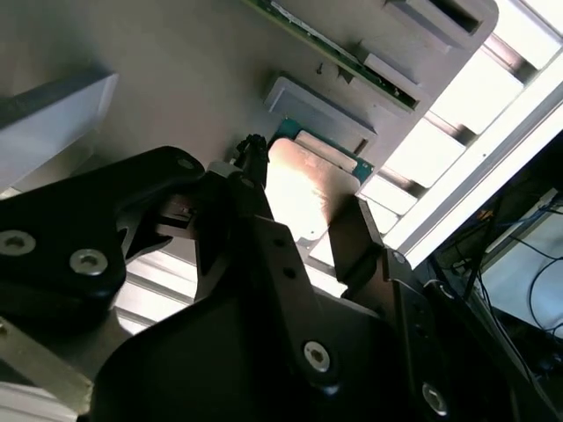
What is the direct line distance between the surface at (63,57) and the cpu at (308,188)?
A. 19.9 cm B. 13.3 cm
B
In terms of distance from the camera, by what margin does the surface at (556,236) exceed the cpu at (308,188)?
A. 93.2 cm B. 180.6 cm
A
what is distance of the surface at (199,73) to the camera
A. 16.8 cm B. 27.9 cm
A
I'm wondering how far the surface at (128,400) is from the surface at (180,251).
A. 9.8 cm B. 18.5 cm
B
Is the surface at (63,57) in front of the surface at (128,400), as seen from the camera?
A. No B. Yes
A
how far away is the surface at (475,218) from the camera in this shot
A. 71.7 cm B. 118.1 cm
B
